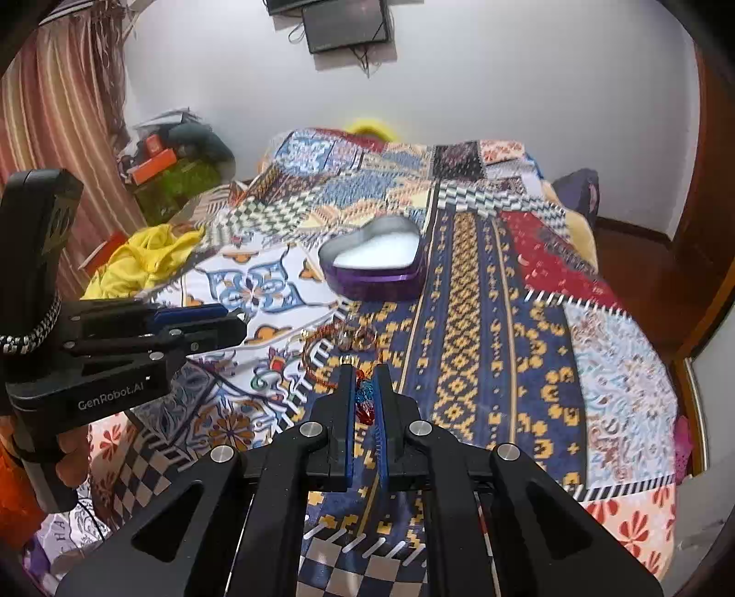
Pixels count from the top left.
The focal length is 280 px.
The range from the camera to the patchwork bedspread near column 483, row 322 is 20 cm.
The range from the camera to point column 405, row 112 is 116 cm.
The range from the camera to point column 279, row 237 is 35 cm.
The range from the camera to point column 234, row 245 is 32 cm.
The range from the camera to point column 213, row 156 is 145 cm.
The range from the camera to point column 118, row 272 is 50 cm.
